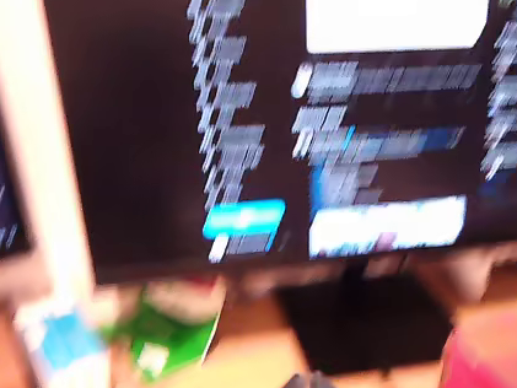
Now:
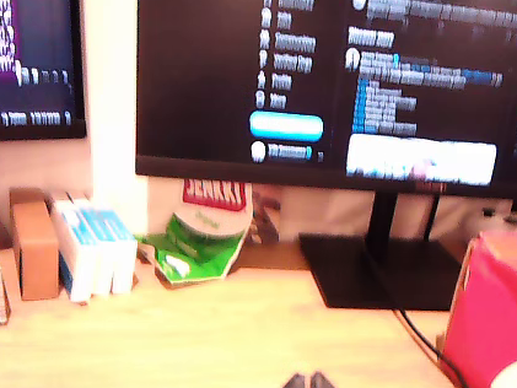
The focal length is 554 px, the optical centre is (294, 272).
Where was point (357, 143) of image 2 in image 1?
[321, 219]
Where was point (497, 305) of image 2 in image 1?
out of view
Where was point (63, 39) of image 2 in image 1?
out of view
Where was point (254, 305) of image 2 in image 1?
out of view
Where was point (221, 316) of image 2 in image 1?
out of view
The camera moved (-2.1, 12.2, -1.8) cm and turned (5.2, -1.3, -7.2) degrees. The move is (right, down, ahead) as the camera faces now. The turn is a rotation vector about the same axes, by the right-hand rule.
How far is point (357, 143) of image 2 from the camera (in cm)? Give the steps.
Same point in image 1: (321, 219)
Lens distortion: small
Corrected for the turn = (321, 219) rotated by (-5.2, 1.3, 7.2) degrees = (337, 274)
Parallax in y = 274 - 143 = 131 px
Pixels from centre = 274 - 272 = 2 px
Depth = (focal length * move down - pixels from centre * move ahead) / parallax = (554 * 12.2 - 2 * (-1.8)) / 131 = (6758.8 - (-3.6)) / 131 = 6762.4 / 131 = 51.6 cm
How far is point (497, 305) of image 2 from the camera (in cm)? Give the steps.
Same point in image 1: out of view, so can't triangulate
Estimated depth ≈ 40.3 cm
